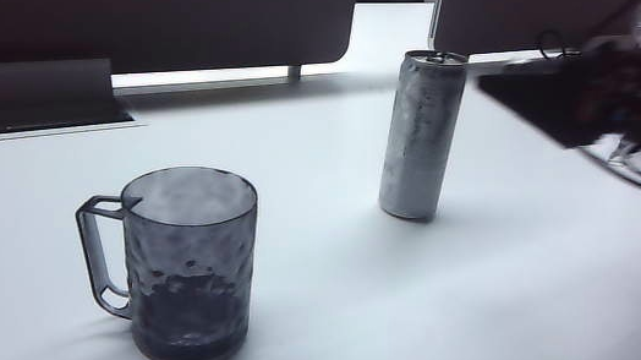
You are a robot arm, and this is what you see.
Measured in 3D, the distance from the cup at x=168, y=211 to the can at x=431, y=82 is 9.6 in.
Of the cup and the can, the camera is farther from the can.
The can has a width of 2.1 in.
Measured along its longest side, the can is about 5.8 in.
